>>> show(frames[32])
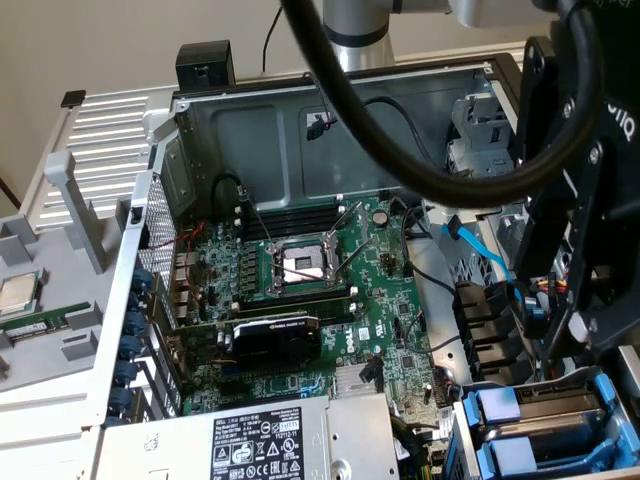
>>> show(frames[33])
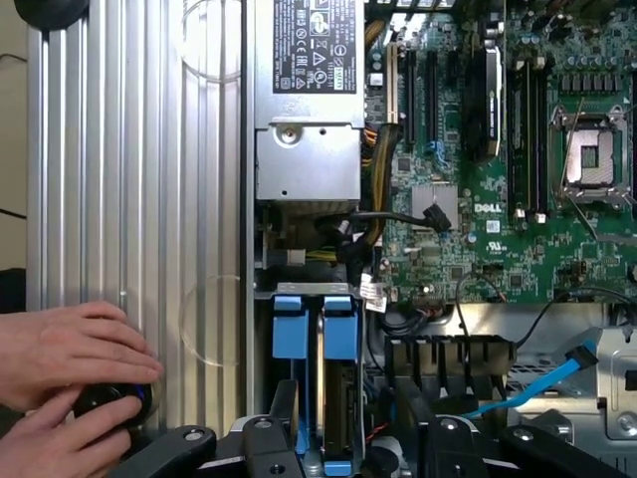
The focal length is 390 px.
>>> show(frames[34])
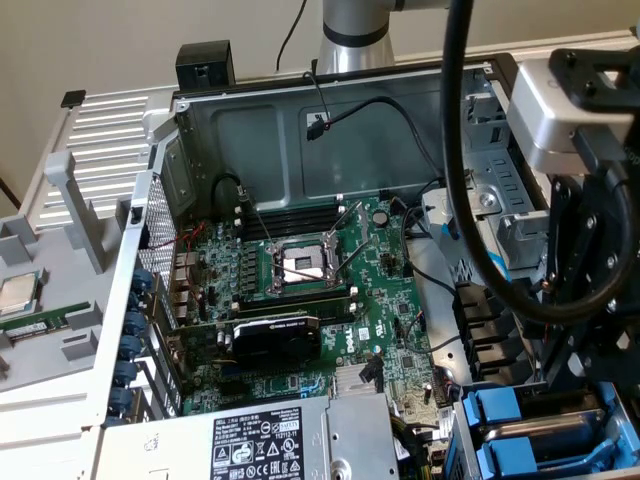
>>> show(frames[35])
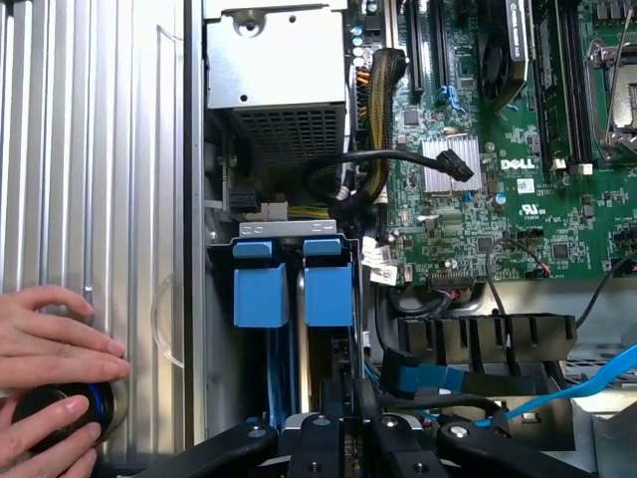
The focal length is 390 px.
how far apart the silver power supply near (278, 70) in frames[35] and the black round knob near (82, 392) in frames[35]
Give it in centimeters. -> approximately 28 centimetres
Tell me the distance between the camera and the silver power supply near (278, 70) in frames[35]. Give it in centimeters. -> approximately 18 centimetres
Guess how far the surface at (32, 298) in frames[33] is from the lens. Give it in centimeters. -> approximately 40 centimetres
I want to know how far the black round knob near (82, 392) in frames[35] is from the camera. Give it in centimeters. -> approximately 30 centimetres
